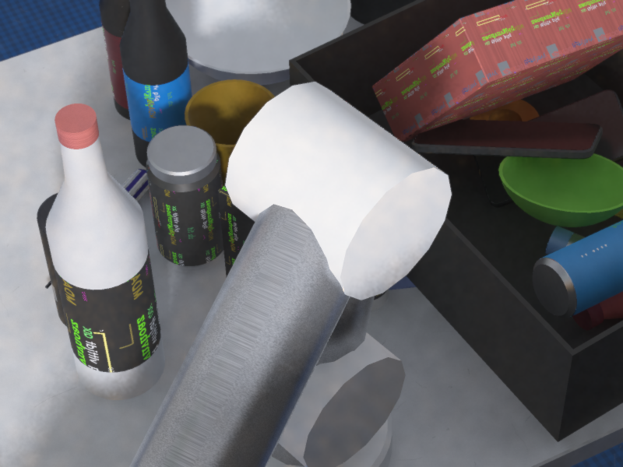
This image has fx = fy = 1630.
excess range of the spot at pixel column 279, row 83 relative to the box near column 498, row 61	1 ft.
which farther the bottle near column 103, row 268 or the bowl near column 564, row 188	The bowl.
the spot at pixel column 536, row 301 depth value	5 ft.
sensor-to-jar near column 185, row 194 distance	5 ft.
